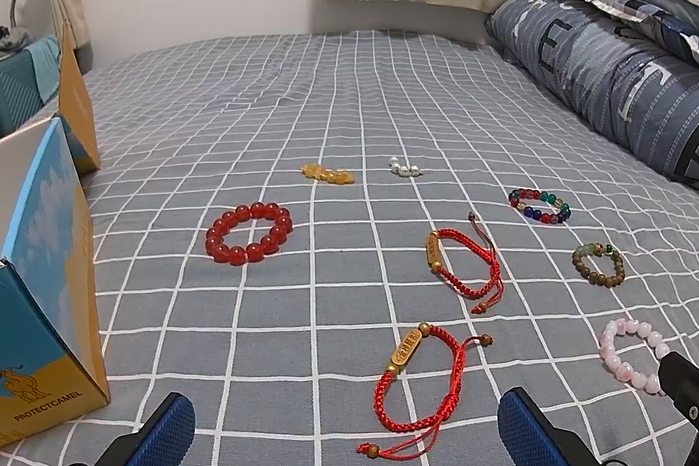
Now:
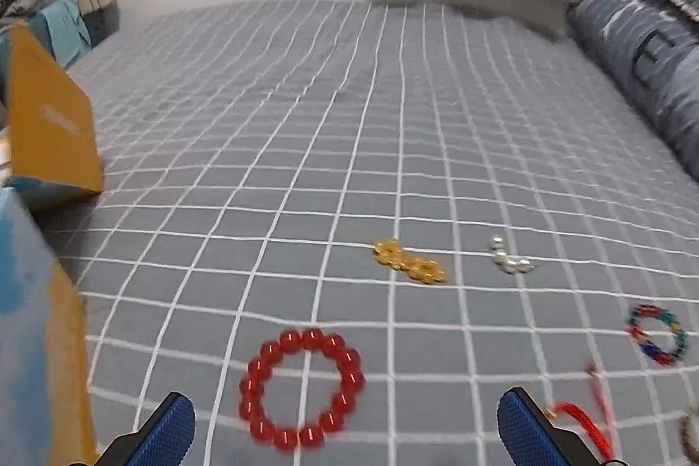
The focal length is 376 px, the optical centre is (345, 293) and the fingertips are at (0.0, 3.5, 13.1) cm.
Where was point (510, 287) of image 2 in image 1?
[404, 184]
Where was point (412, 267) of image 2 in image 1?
[329, 175]
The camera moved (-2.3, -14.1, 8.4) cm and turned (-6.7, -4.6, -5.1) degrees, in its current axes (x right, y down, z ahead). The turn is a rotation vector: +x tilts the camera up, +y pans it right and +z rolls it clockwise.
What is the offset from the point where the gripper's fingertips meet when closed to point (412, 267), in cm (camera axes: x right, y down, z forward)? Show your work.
Same point in image 1: (329, 175)
Lens distortion: small
Without the rotation = (329, 175) rotated by (6.7, 4.6, 5.1) degrees = (372, 125)
Shift in y = 125 − 267 = -142 px
Pixels from centre = 125 − 293 = -168 px
Depth = (focal length × move down − pixels from centre × move ahead) / shift = (376 × (-14.1) − (-168) × 8.4) / (-142) = (-5301.6 − (-1411.2)) / (-142) = -3890.4 / (-142) = 27.4 cm
Right of the camera = (x − centre x) × depth / focal length = (412 − 345) × 27.4 / 376 = 4.9 cm
Down from the camera = (y − centre y) × depth / focal length = (267 − 293) × 27.4 / 376 = -1.9 cm
Offset = (right, down, depth) − fingertips = (4.9, -1.9, 27.4) − (0.0, 3.5, 13.1) = (4.9, -5.4, 14.3) cm
Would the fingertips close on that exact spot? no
